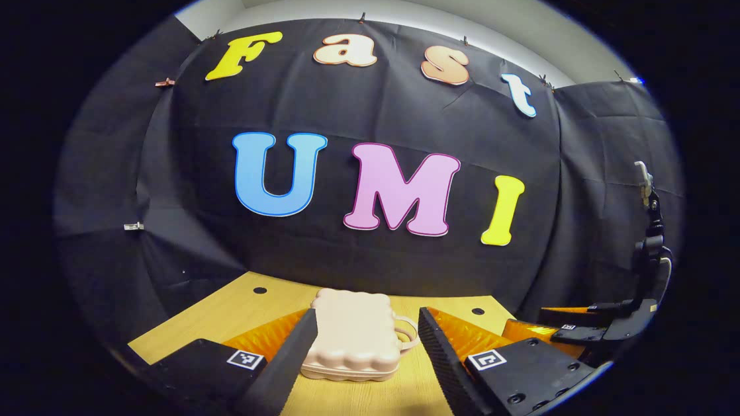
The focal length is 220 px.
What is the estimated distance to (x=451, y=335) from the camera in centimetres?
10.0

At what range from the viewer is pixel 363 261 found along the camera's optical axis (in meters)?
0.711

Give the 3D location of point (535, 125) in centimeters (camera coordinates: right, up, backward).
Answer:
(72.3, 41.6, -65.1)

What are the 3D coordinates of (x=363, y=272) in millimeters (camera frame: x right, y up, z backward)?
(-22, -262, -720)

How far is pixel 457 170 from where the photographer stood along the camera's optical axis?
663 mm

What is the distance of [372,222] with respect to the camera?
0.675m

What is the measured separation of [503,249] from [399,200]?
0.480 meters

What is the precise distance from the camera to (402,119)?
0.653 m

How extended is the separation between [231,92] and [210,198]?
505 millimetres

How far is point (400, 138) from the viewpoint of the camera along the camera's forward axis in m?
0.655

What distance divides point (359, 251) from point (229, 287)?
55.7 centimetres

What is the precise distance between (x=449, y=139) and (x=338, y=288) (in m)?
0.730

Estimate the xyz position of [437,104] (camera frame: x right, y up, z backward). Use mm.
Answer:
(246, 429, -660)

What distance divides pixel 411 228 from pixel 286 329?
59.4 cm

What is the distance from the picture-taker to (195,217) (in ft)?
2.155

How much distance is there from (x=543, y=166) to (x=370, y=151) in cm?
72.8

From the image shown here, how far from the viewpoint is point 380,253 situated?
70.4 cm

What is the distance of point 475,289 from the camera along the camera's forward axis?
732 millimetres
